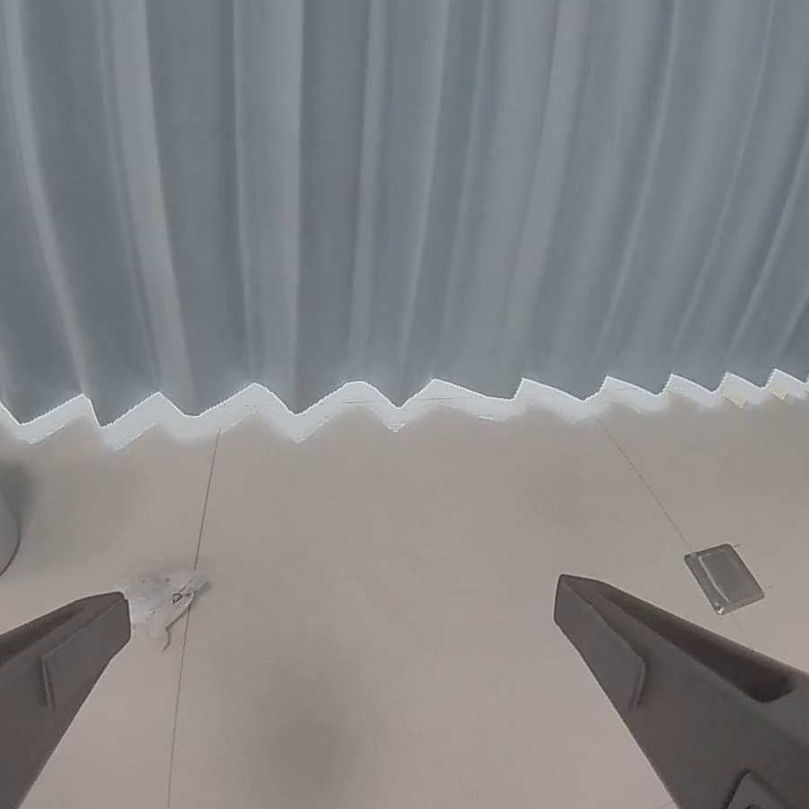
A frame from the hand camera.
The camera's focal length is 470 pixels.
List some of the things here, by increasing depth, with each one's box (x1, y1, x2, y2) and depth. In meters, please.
- crumpled clear plastic bag: [123, 571, 205, 650], 0.525 m
- metal floor drain: [684, 544, 763, 615], 0.587 m

